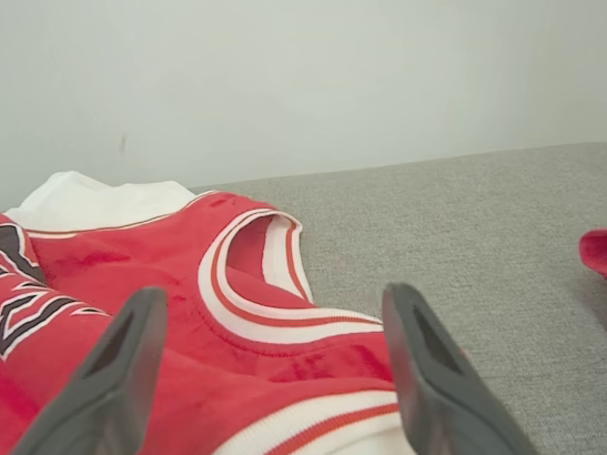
Length of the straight line joining point [290, 320] and point [125, 234]? (in inches)
6.1

Depth reading at point [104, 131]? (in inches)
21.6

camera-to-point [391, 225] minus camera-to-point [188, 431]? (in inches)
7.3

